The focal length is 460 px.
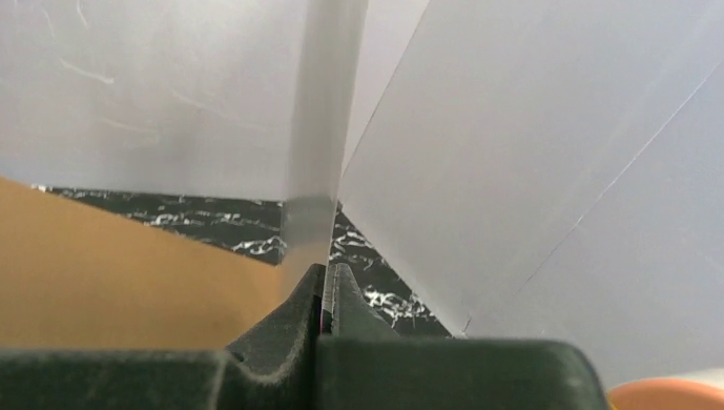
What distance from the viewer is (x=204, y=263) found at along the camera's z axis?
0.56 m

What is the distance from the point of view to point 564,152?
0.61 m

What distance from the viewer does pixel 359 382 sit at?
0.03 meters

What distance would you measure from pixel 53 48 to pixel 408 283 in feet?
1.90

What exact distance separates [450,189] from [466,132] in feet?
0.30

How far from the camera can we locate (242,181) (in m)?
0.75

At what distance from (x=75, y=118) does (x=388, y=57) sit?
1.599 feet

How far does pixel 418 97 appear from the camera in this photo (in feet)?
2.55

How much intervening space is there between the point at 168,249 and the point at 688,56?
0.64m

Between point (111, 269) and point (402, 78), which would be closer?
point (111, 269)

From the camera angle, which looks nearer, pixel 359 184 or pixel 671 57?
pixel 671 57

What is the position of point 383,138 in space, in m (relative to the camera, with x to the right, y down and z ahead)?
(0.037, -0.120, 0.828)

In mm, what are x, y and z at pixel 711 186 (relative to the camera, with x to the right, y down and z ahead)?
(380, -20, 500)

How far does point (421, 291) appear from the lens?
74.1cm

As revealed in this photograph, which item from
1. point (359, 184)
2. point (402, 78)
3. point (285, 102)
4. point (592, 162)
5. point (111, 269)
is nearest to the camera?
point (111, 269)

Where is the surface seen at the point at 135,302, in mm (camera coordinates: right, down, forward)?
(-232, 99, 455)

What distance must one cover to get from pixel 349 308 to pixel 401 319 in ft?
1.92

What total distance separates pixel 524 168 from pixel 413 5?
329 mm

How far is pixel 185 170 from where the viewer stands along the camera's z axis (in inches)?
26.60

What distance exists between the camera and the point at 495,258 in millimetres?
666

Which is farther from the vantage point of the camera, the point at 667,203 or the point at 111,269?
the point at 667,203

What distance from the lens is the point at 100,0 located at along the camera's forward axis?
19.54 inches

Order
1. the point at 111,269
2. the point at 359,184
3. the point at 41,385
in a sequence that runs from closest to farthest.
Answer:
the point at 41,385 → the point at 111,269 → the point at 359,184
